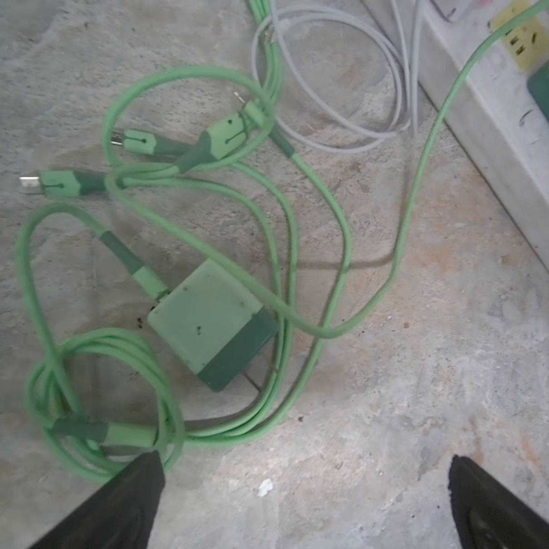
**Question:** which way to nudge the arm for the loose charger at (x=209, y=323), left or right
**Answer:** left

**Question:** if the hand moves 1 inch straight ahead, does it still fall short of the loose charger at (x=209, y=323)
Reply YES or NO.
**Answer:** YES

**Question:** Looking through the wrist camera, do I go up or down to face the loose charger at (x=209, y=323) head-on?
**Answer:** up

